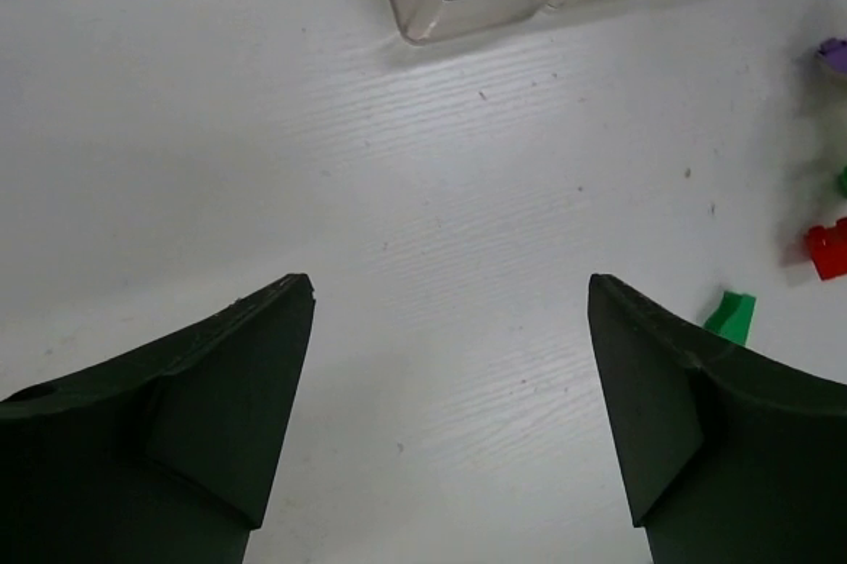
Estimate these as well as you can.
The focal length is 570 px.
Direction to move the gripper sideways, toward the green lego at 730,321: right.
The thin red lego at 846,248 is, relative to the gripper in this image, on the right.
